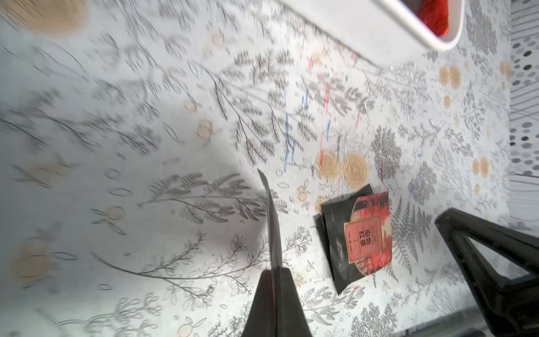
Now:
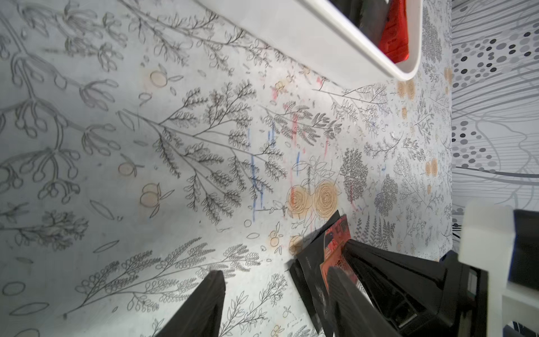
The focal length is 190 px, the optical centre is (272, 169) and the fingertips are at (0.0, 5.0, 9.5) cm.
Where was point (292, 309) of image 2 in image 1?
[316, 266]
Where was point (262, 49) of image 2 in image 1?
[301, 24]
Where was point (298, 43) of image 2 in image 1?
[333, 13]
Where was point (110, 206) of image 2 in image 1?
[177, 131]
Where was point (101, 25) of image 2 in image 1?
out of view
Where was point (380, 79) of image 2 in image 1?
[416, 54]
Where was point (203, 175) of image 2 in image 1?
[245, 122]
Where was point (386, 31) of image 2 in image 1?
[426, 7]
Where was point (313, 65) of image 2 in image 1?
[348, 39]
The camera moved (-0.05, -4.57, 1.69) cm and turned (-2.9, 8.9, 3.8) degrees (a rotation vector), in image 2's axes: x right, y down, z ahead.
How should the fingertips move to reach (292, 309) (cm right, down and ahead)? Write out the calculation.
In image 1: (316, 266)
Lens distortion: small
With the camera's turn undone = (316, 266) rotated by (2.9, -8.9, -3.8) degrees = (291, 250)
Disparity in y = 250 - 309 = -59 px
Pixels from centre = 250 - 169 = 81 px
Depth = (focal length * move down - pixels from centre * move ahead) / disparity = (190 * (-4.57) - 81 * 1.69) / (-59) = (-868.3 - 136.89) / (-59) = -1005.19 / (-59) = 17.0 cm
Right of the camera: about 1.8 cm
Down from the camera: about 11.8 cm
Offset = (right, down, depth) - fingertips = (1.8, 11.8, 17.0) - (0.0, 5.0, 9.5) = (1.8, 6.8, 7.5) cm
Between the fingers? no
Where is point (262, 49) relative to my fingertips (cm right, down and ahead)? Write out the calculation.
In image 1: (301, 24)
Lens distortion: small, but non-square pixels can throw off triangulation
Estimated depth: about 16.2 cm
Right of the camera: about -0.9 cm
Down from the camera: about -9.6 cm
Offset = (right, down, depth) - fingertips = (-0.9, -9.6, 16.2) - (0.0, 5.0, 9.5) = (-0.9, -14.6, 6.7) cm
Between the fingers? no
